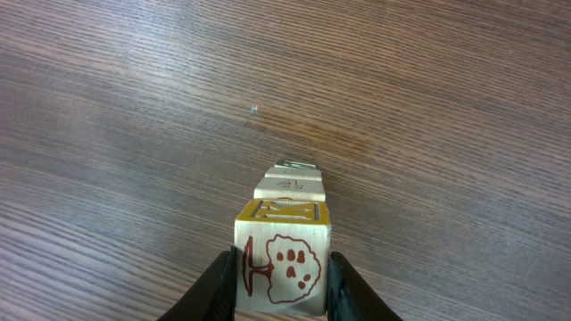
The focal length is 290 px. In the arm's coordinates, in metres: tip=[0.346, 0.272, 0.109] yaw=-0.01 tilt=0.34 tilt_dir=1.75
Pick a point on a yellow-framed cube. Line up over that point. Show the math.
Yellow-framed cube: at (281, 254)
Going straight down, the gripper lands at: (282, 265)
Gap right in the image ≈ 0.001 m
Gap up in the image ≈ 0.006 m
Image right, in the arm's axes = (cos(yaw), sin(yaw)) = (cos(-0.01), sin(-0.01)) = (1.000, -0.010)
Image up, in the arm's axes = (-sin(yaw), cos(yaw)) = (0.010, 1.000)
Move = gap right * image right + gap up * image up = 0.001 * (1.000, -0.010) + 0.006 * (0.010, 1.000) = (0.001, 0.006) m
New position = tip + move = (0.346, 0.272) + (0.001, 0.006) = (0.347, 0.278) m
Distance to move = sqrt(0.001^2 + 0.006^2) = 0.006 m
Lined up before the move (within 0.02 m)? 0.006 < 0.02, so yes
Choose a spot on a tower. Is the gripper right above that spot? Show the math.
Tower: at (287, 186)
Going straight down, the gripper lands at: (282, 265)
Gap right in the image ≈ 0.000 m
Gap up in the image ≈ 0.019 m
Image right, in the arm's axes = (cos(yaw), sin(yaw)) = (cos(-0.01), sin(-0.01)) = (1.000, -0.010)
Image up, in the arm's axes = (-sin(yaw), cos(yaw)) = (0.010, 1.000)
Move = gap right * image right + gap up * image up = 0.000 * (1.000, -0.010) + 0.019 * (0.010, 1.000) = (0.000, 0.019) m
New position = tip + move = (0.346, 0.272) + (0.000, 0.019) = (0.346, 0.291) m
Distance to move = sqrt(0.000^2 + 0.019^2) = 0.019 m
Lined up (within 0.02 m)? 0.019 < 0.02, so yes
